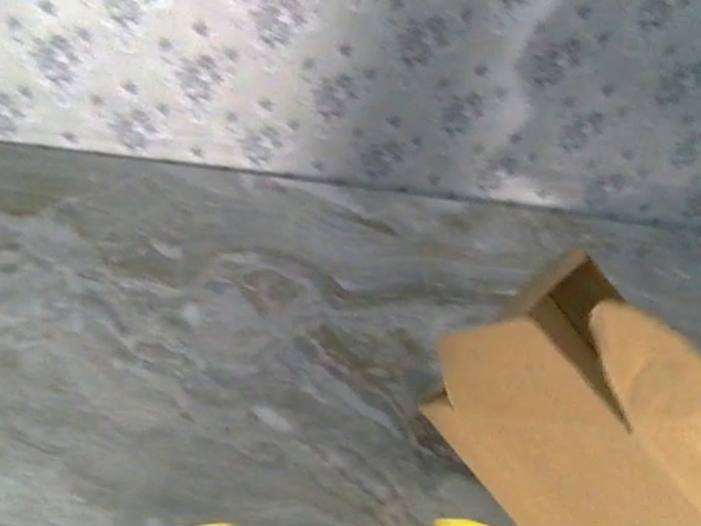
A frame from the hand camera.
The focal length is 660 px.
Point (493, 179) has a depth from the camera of 0.67 meters.
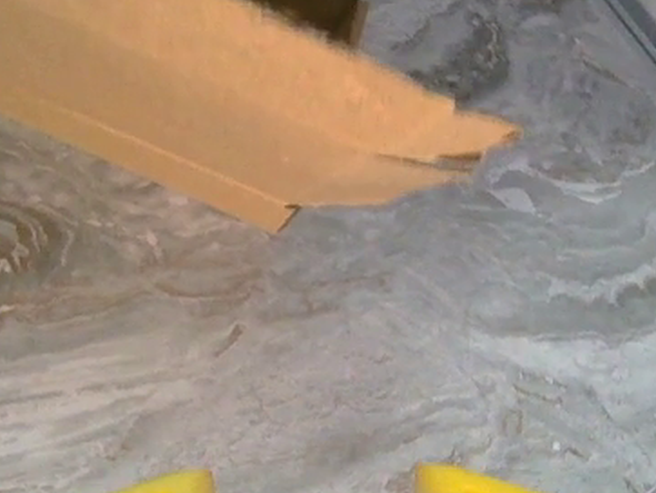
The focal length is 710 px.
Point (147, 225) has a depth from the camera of 0.40 meters.
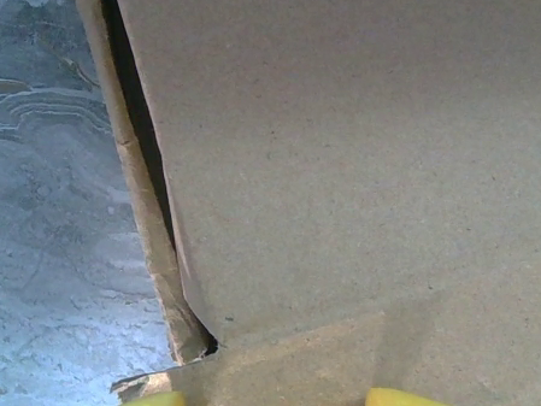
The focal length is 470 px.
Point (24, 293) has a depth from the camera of 0.16 meters.
